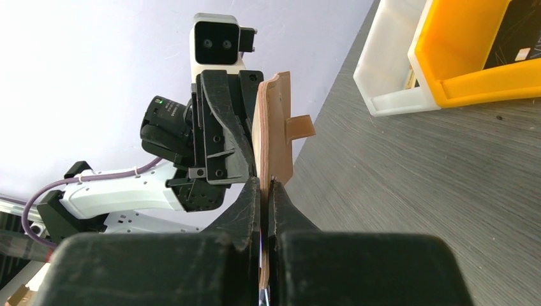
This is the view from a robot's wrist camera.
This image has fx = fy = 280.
Question: Would a small pan to the left move the black VIP card at (517, 41) closer to the edge of the picture?
Answer: yes

Question: Gripper's trailing side when heading for the black VIP card at (517, 41), camera view: right or left?
Answer: left

